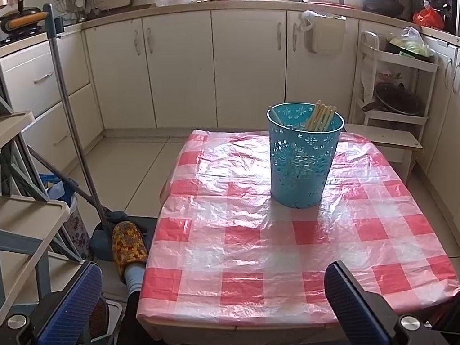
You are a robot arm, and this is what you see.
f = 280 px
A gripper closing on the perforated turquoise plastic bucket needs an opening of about 11 centimetres.
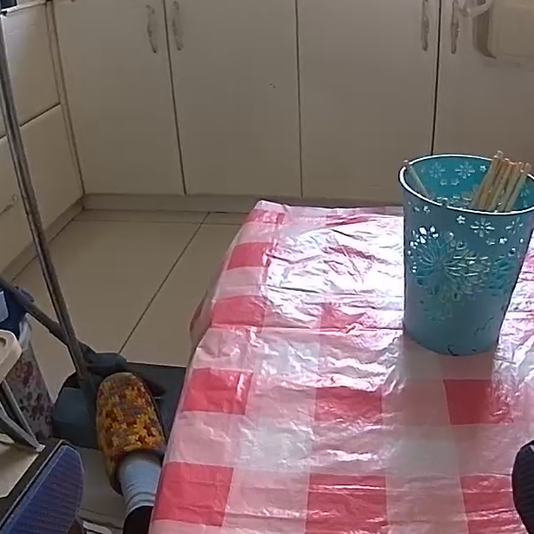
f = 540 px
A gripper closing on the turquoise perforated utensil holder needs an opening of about 11 centimetres.
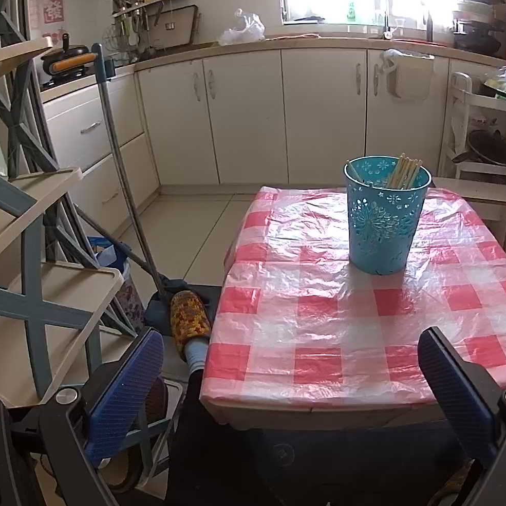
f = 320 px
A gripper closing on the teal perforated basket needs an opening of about 11 centimetres.
